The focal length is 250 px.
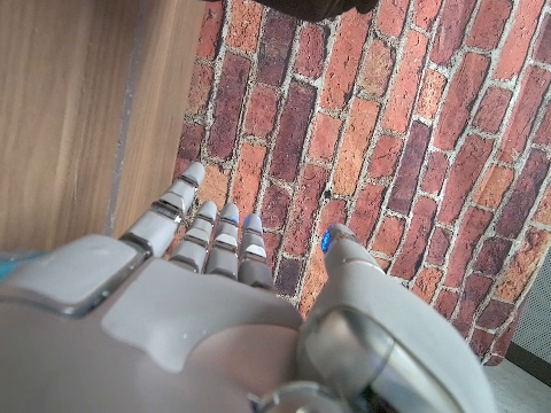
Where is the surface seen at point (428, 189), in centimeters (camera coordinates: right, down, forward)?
(34.2, -3.3, 62.3)

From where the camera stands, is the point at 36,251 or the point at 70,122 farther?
the point at 70,122

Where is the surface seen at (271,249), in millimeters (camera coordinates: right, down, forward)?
(-12, 91, 575)

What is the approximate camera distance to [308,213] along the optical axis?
0.58 m

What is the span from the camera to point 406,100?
1.875 feet

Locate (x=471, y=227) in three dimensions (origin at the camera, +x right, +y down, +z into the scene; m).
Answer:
(0.461, 0.049, 0.666)

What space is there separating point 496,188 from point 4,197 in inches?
32.61

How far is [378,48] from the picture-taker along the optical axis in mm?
541

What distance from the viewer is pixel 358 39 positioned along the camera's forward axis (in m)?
0.53

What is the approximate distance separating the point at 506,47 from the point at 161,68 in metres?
0.69

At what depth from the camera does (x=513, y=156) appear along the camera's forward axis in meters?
0.63

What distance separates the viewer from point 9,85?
107 mm

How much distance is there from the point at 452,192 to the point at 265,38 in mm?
522

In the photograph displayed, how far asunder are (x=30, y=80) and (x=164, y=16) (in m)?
0.22

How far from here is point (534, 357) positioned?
3.963 ft

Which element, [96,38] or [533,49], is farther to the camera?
[533,49]

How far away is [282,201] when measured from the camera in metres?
0.56

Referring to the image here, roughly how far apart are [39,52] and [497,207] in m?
0.83

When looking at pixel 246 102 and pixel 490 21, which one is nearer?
pixel 246 102

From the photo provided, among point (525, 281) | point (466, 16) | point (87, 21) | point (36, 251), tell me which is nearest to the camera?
point (36, 251)

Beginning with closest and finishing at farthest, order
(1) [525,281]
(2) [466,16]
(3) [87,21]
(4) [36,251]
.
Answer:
(4) [36,251] < (3) [87,21] < (2) [466,16] < (1) [525,281]

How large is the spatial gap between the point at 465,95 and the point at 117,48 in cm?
67.1

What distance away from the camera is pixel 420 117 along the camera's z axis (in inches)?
23.28
